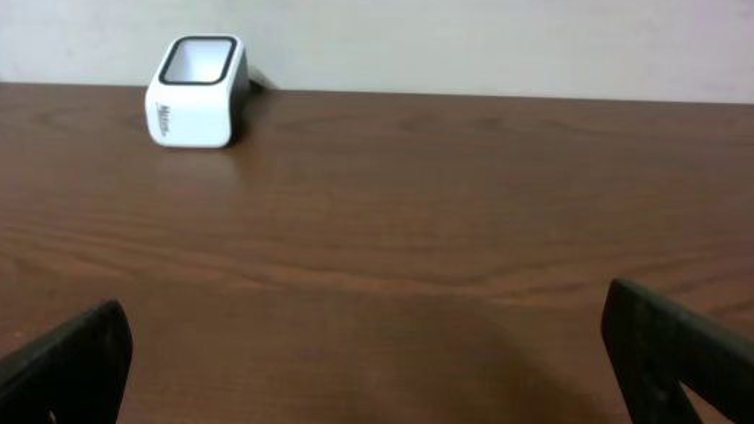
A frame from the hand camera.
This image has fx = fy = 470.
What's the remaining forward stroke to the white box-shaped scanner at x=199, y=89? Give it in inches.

15.1 in

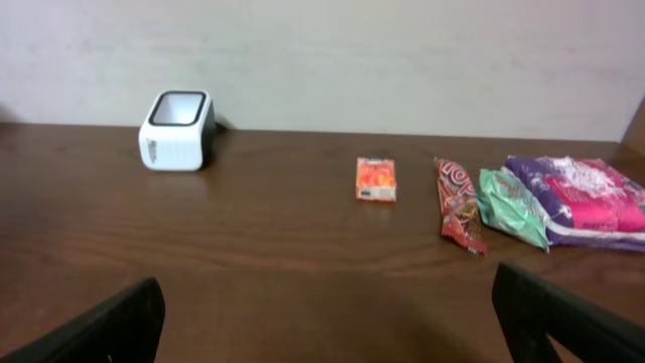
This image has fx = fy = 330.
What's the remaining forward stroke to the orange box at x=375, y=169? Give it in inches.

13.3 in

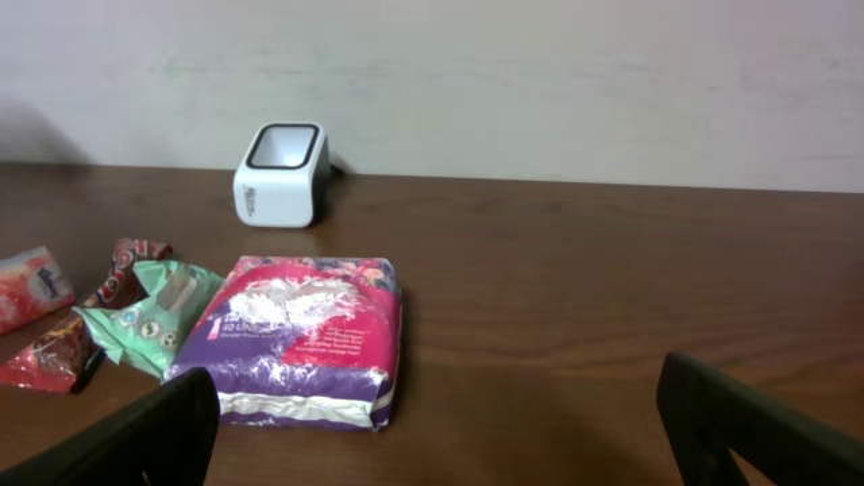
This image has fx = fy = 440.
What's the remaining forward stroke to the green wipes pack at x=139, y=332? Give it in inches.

6.5 in

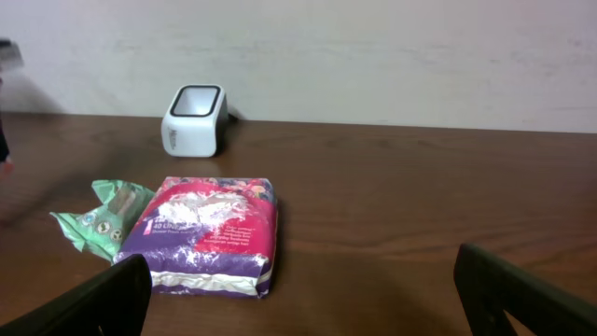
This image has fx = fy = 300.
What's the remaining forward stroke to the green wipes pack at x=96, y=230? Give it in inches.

6.5 in

